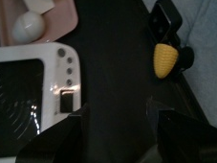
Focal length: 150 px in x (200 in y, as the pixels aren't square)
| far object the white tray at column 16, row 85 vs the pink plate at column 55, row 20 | The pink plate. |
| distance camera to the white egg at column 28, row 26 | 27 cm. |
